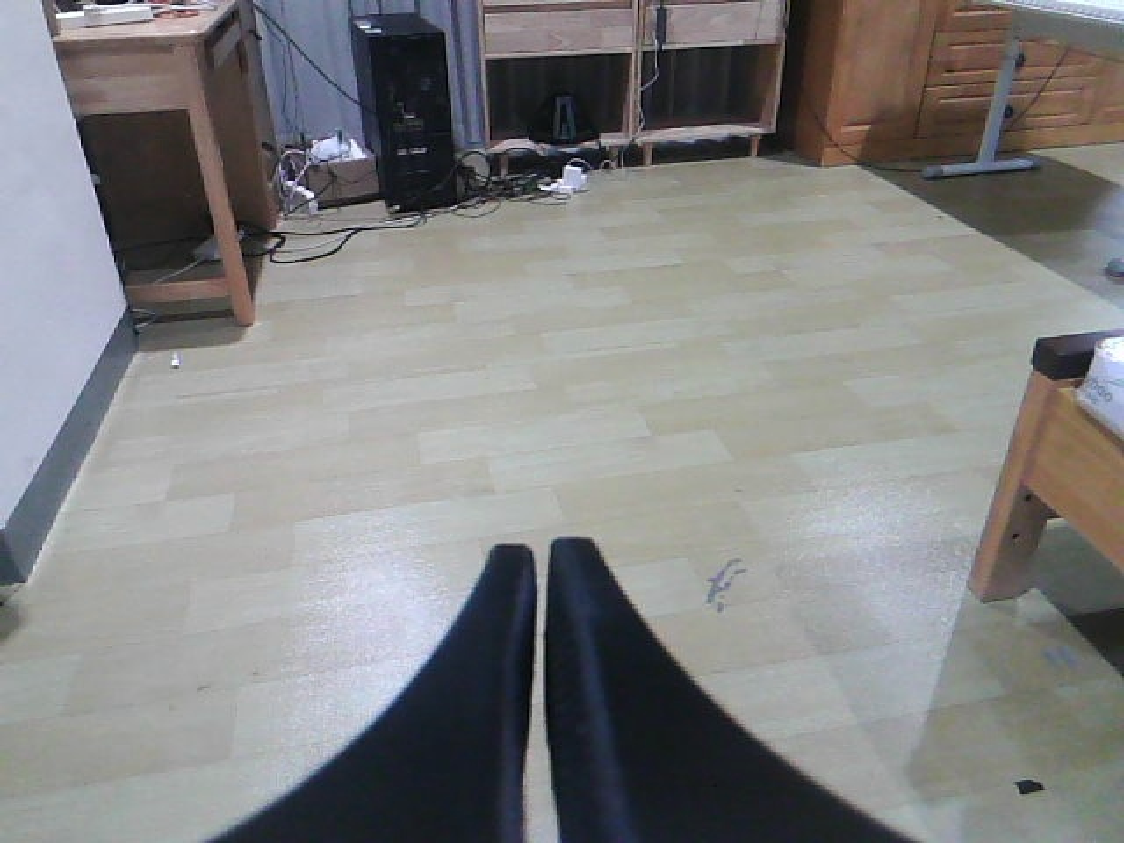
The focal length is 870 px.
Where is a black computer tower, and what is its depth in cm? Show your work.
Pixel: (399, 86)
Edges: (376, 115), (451, 104)
Apparent size = √((451 − 376)² + (115 − 104)²) = 76 px
Physical size ≈ 25.2 cm
Depth = focal length × physical size / apparent size = 870 × 25.2 / 76 = 288.5 cm
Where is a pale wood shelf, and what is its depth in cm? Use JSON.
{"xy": [633, 62], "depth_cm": 326.4}
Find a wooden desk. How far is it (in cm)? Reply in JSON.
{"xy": [167, 86], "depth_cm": 198.9}
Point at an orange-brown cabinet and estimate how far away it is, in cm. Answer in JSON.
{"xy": [879, 78], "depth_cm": 324.4}
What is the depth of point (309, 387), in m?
2.004
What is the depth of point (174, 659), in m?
1.298
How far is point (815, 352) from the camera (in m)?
2.082
